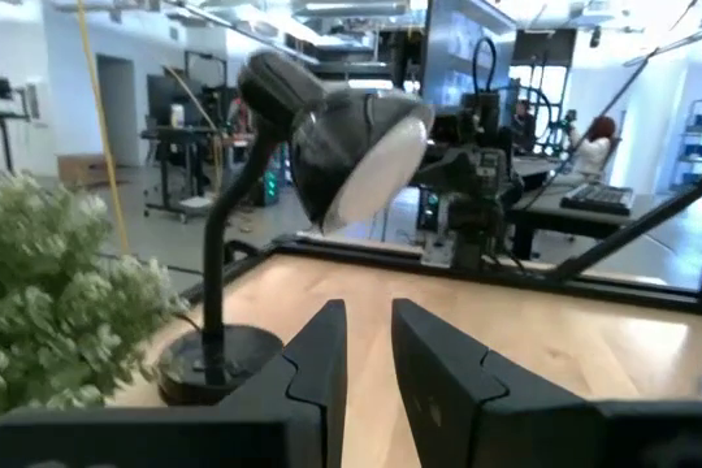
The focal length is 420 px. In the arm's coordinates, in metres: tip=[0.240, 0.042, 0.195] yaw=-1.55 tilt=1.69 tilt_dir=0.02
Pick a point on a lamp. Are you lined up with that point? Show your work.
Lamp: pixel (354, 130)
Where the gripper would land if it went straight down: below the image
Gap right in the image: about 0.006 m
Gap up in the image: about 0.197 m
Image right, in the arm's axes = (cos(yaw), sin(yaw)) = (cos(-1.55), sin(-1.55)) = (0.021, -1.000)
Image up, in the arm's axes = (-sin(yaw), cos(yaw)) = (1.000, 0.021)
Move = gap right * image right + gap up * image up = 0.006 * (0.021, -1.000) + 0.197 * (1.000, 0.021) = (0.197, -0.002) m
Target = tip + move = (0.240, 0.042) + (0.197, -0.002) = (0.437, 0.040) m
Distance to move = sqrt(0.197^2 + (-0.002)^2) = 0.197 m
Lined up (within 0.02 m)? 0.197 >= 0.02, so no
